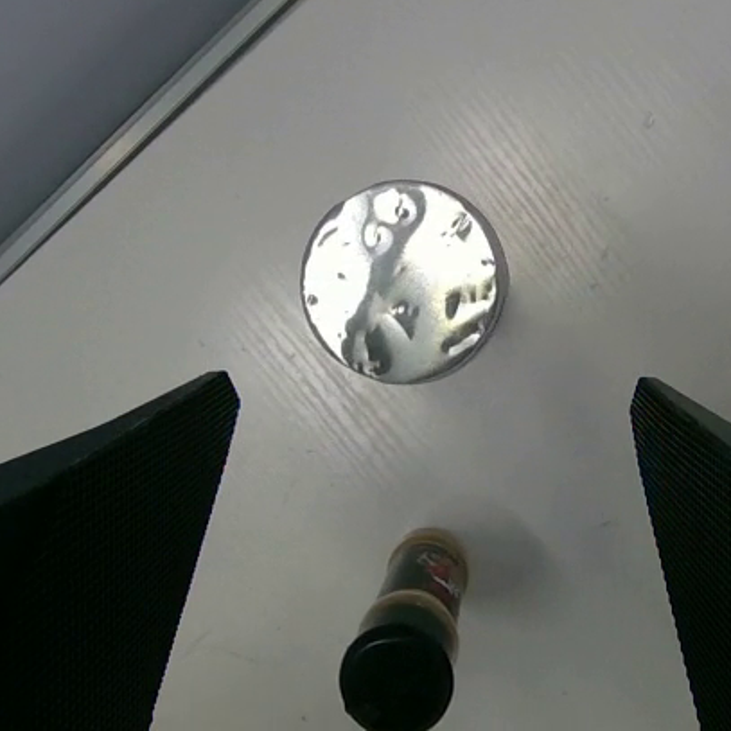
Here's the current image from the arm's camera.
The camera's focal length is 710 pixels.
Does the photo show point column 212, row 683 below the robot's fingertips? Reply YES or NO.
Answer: YES
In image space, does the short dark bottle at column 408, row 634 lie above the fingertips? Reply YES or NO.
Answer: NO
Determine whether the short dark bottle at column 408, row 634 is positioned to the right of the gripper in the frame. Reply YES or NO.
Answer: NO
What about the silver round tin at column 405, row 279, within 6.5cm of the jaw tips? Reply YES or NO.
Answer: YES
